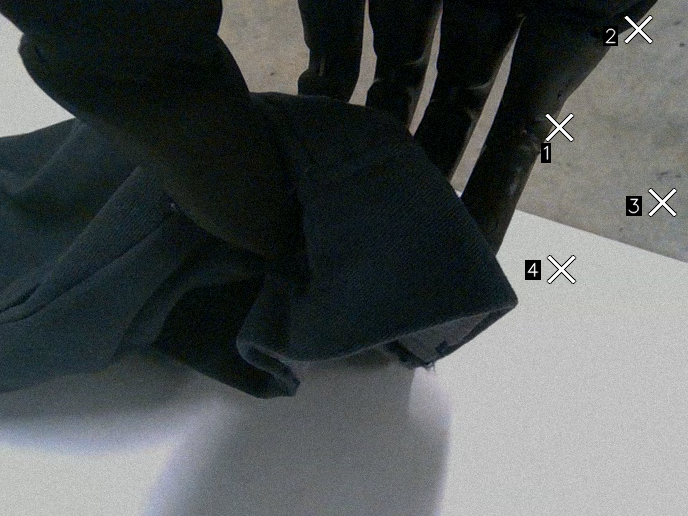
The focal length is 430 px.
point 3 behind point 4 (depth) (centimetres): 16.0
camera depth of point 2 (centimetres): 54.8
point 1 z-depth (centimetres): 61.2
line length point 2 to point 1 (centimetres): 14.4
